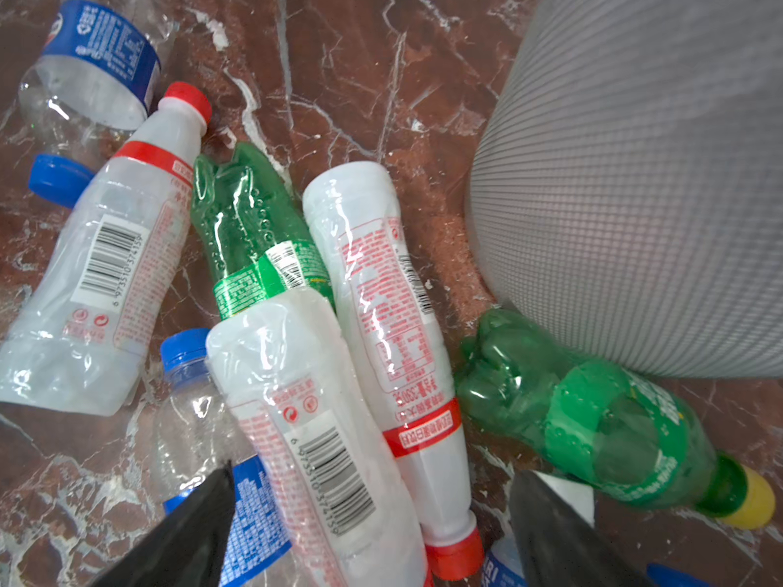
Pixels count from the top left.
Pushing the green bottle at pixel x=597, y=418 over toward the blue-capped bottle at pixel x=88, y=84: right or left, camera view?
left
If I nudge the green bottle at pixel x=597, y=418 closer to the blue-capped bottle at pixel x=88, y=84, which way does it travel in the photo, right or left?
left
